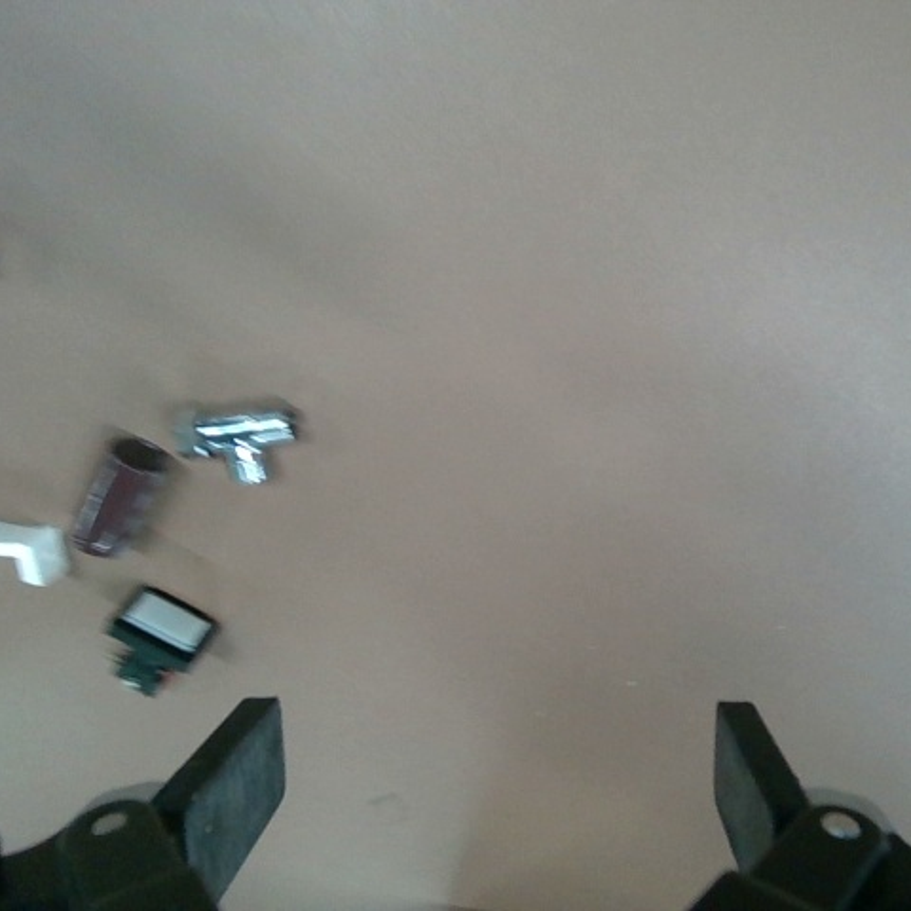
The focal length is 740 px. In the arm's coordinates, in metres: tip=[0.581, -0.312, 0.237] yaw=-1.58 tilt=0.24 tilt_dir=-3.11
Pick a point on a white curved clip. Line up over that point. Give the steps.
White curved clip: pixel (35, 545)
Spot straight below the gripper: (519, 432)
Offset right in the image ~ -0.266 m
Offset up in the image ~ -0.053 m
Image right, in the arm's axes = (cos(yaw), sin(yaw)) = (cos(-1.58), sin(-1.58)) = (-0.009, -1.000)
Image up, in the arm's axes = (-sin(yaw), cos(yaw)) = (1.000, -0.009)
Move = offset right * image right + offset up * image up = -0.266 * (-0.009, -1.000) + (-0.053) * (1.000, -0.009) = (-0.051, 0.266) m
Goal = tip + move = (0.581, -0.312) + (-0.051, 0.266) = (0.530, -0.046) m
Distance to move = sqrt((-0.051)**2 + 0.266**2) = 0.271 m
Already lined up (within 0.02 m)? 0.271 >= 0.02, so no
